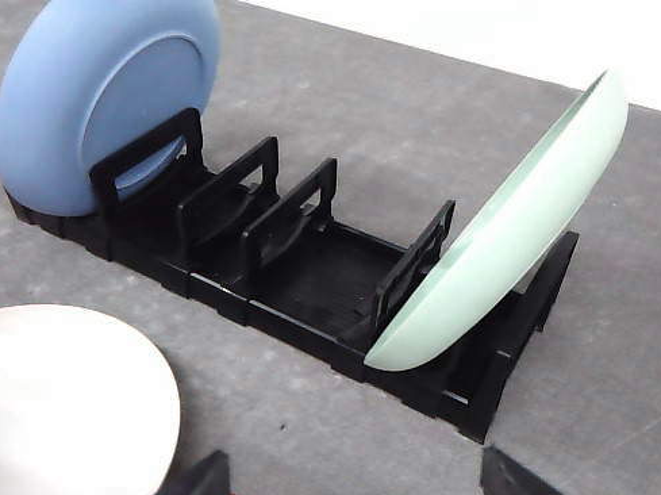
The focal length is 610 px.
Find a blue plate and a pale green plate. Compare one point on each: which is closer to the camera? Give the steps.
Blue plate: at (102, 71), depth ≈ 35.9 cm
Pale green plate: at (537, 202), depth ≈ 24.6 cm
Comparison: 24.6 < 35.9
Closer: pale green plate
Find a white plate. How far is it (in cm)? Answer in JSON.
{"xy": [47, 409], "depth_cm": 36.6}
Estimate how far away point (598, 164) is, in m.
0.26
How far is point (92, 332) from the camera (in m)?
0.39
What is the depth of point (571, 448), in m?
0.36
